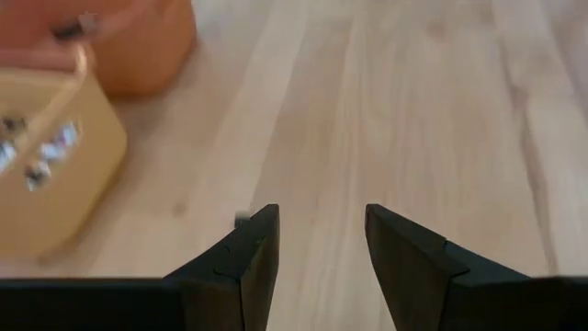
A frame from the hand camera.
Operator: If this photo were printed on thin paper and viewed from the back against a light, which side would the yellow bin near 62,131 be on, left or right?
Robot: Right.
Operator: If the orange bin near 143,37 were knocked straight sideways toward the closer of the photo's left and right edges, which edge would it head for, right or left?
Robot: Left.
